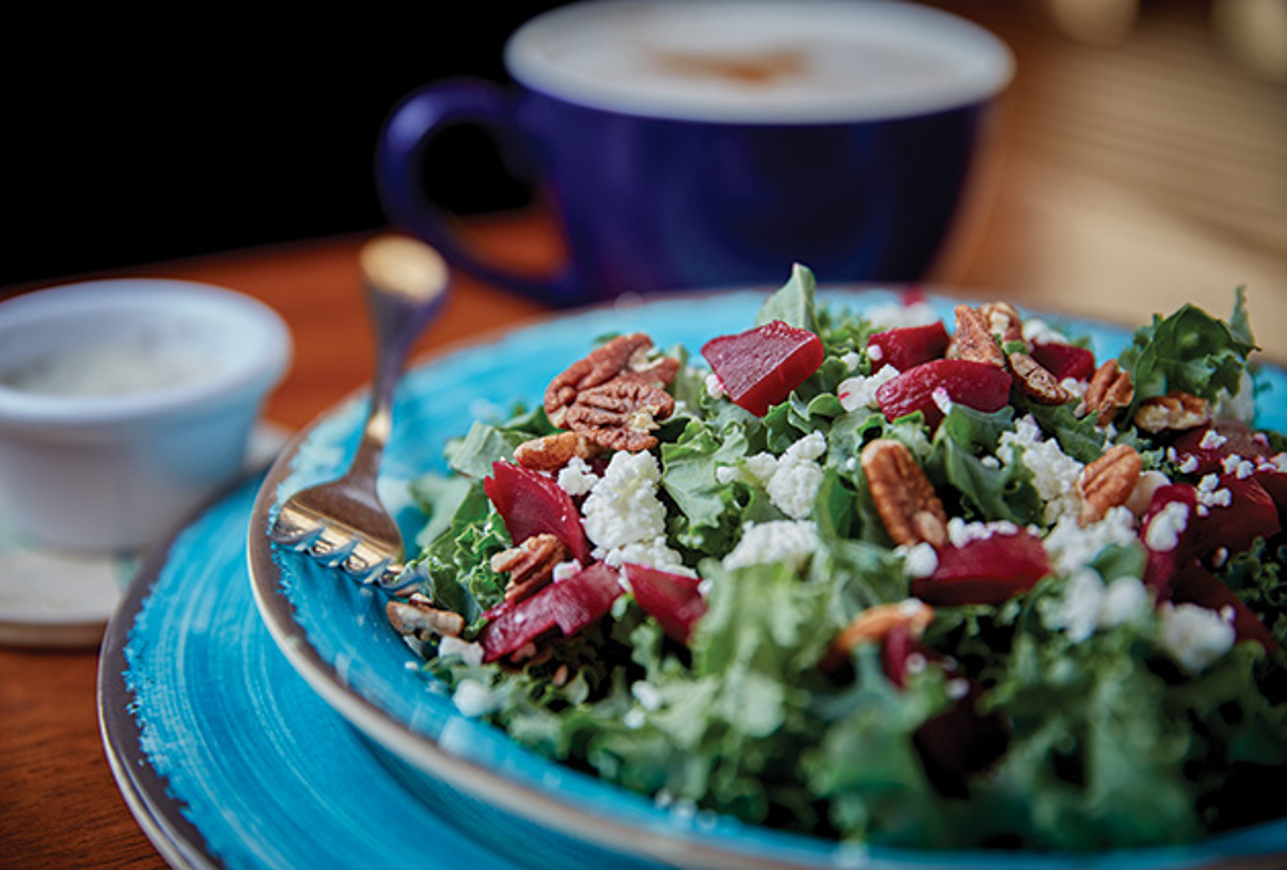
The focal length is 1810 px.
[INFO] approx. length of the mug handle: 2.5 inches.
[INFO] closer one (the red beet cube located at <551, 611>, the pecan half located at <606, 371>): The red beet cube.
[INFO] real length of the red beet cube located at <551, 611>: 1.0 inches.
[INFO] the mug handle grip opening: 1.6 inches.
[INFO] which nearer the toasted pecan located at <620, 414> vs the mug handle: The toasted pecan.
